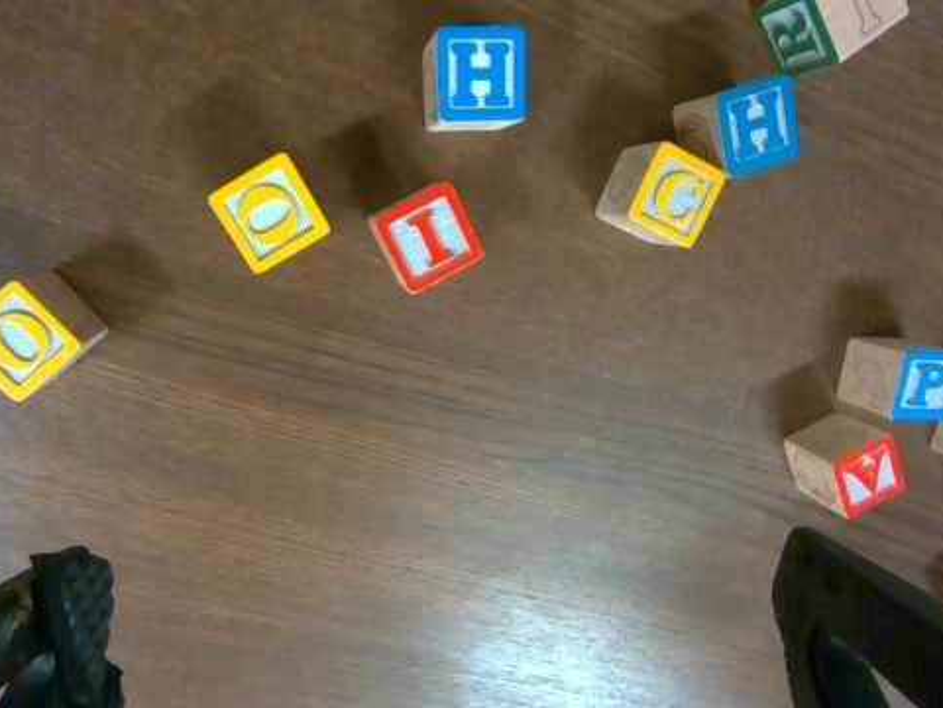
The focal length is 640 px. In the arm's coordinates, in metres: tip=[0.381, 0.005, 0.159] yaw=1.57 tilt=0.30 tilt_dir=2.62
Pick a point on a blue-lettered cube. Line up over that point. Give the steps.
Blue-lettered cube: pixel (733, 124)
Where the gripper would land: (356, 355)
Gap right in the picture ≈ 0.136 m
Gap up in the picture ≈ 0.090 m
Picture right, in the arm's axes = (cos(yaw), sin(yaw)) = (cos(1.57), sin(1.57)) = (0.001, 1.000)
Picture up, in the arm's axes = (-sin(yaw), cos(yaw)) = (-1.000, 0.001)
Move = gap right × picture right + gap up × picture up = 0.136 × (0.001, 1.000) + 0.090 × (-1.000, 0.001) = (-0.090, 0.136) m
Goal = tip + move = (0.381, 0.005) + (-0.090, 0.136) = (0.291, 0.141) m
Distance to move = √((-0.090)² + 0.136²) = 0.163 m
Lined up already (within 0.02 m)? 0.163 ≥ 0.02, so no
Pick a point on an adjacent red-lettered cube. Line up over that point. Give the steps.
Adjacent red-lettered cube: pixel (425, 233)
Where the gripper would land: (356, 355)
Gap right in the picture ≈ 0.023 m
Gap up in the picture ≈ 0.050 m
Picture right, in the arm's axes = (cos(yaw), sin(yaw)) = (cos(1.57), sin(1.57)) = (0.001, 1.000)
Picture up, in the arm's axes = (-sin(yaw), cos(yaw)) = (-1.000, 0.001)
Move = gap right × picture right + gap up × picture up = 0.023 × (0.001, 1.000) + 0.050 × (-1.000, 0.001) = (-0.050, 0.023) m
Goal = tip + move = (0.381, 0.005) + (-0.050, 0.023) = (0.331, 0.028) m
Distance to move = √((-0.050)² + 0.023²) = 0.055 m
Lined up already (within 0.02 m)? 0.055 ≥ 0.02, so no
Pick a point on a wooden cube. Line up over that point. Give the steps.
Wooden cube: pixel (36, 327)
Where the gripper would land: (356, 355)
Gap right in the picture ≈ -0.107 m
Gap up in the picture ≈ 0.018 m
Picture right, in the arm's axes = (cos(yaw), sin(yaw)) = (cos(1.57), sin(1.57)) = (0.001, 1.000)
Picture up, in the arm's axes = (-sin(yaw), cos(yaw)) = (-1.000, 0.001)
Move = gap right × picture right + gap up × picture up = -0.107 × (0.001, 1.000) + 0.018 × (-1.000, 0.001) = (-0.018, -0.107) m
Goal = tip + move = (0.381, 0.005) + (-0.018, -0.107) = (0.363, -0.102) m
Distance to move = √((-0.018)² + (-0.107)²) = 0.109 m
Lined up already (within 0.02 m)? 0.109 ≥ 0.02, so no
